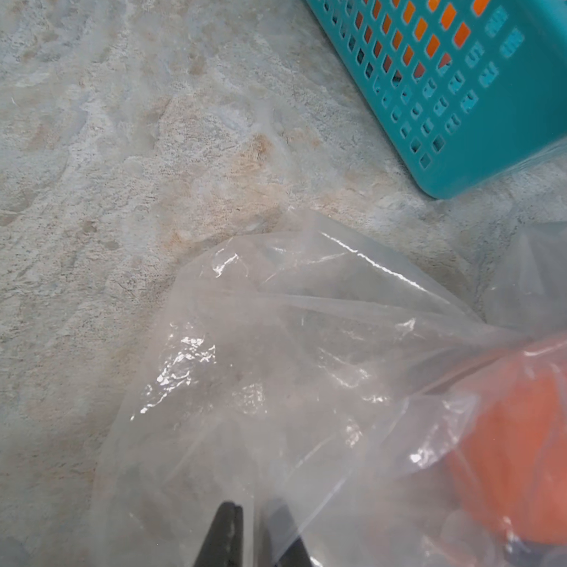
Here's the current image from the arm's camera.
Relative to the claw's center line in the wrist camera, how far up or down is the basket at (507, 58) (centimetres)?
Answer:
Up by 10 centimeters
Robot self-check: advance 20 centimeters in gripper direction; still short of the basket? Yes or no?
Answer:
No
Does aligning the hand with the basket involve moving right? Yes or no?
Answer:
Yes
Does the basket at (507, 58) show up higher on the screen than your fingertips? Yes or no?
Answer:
Yes
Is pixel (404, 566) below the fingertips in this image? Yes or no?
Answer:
Yes
